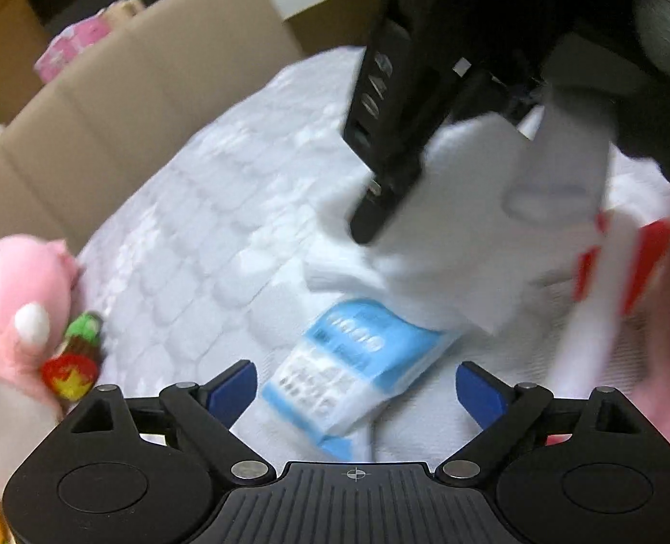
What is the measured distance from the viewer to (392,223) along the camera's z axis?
155 mm

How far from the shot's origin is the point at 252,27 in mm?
707

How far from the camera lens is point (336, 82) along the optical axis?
56.5cm

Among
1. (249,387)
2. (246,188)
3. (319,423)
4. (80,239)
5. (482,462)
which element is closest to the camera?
(482,462)

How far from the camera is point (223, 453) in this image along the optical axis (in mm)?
67

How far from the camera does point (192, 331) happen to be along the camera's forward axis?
324 millimetres

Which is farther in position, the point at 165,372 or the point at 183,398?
the point at 165,372

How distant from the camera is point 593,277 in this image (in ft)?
0.449

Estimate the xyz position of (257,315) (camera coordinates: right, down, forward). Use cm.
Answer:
(-6.6, 3.7, 29.9)

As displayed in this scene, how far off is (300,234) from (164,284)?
186mm

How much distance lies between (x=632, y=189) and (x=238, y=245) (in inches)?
14.97

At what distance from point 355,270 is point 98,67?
766 millimetres

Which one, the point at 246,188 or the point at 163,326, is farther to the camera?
the point at 246,188

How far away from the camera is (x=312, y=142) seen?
451 millimetres

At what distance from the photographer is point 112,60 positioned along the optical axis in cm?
55.9

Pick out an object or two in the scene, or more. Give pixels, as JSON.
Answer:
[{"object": "blue pack", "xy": [355, 364]}]

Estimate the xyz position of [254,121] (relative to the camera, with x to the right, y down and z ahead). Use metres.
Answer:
(-0.146, -0.269, 0.598)

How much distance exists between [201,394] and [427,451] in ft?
0.445
